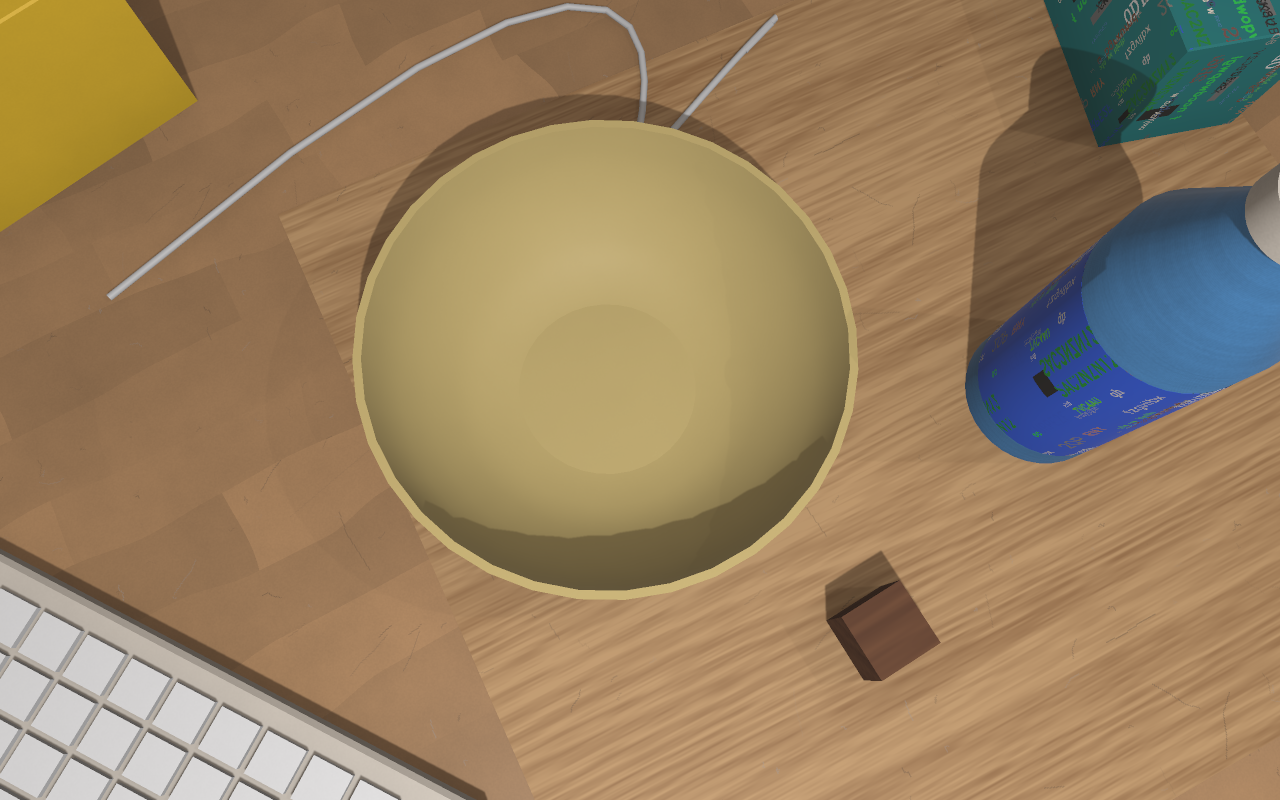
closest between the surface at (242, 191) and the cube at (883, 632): cube at (883, 632)
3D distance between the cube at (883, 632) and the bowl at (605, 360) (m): 0.152
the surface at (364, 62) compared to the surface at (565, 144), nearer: surface at (565, 144)
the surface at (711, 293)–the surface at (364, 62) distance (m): 0.193
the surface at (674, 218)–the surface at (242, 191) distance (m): 0.187
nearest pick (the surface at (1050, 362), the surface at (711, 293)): surface at (1050, 362)
